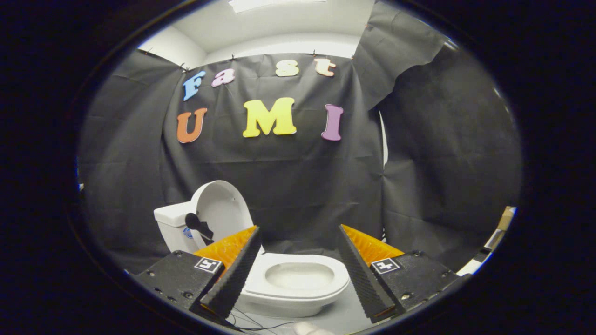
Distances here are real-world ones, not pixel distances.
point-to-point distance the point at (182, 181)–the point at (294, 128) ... 1139 mm.
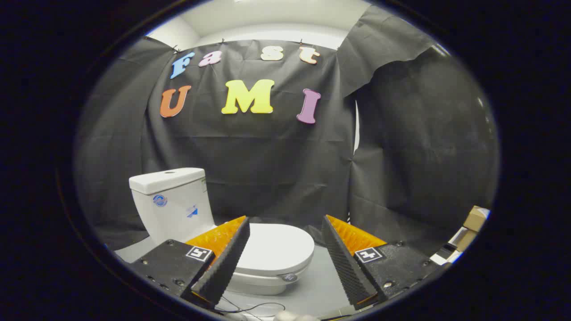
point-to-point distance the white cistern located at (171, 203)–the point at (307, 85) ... 1270 mm.
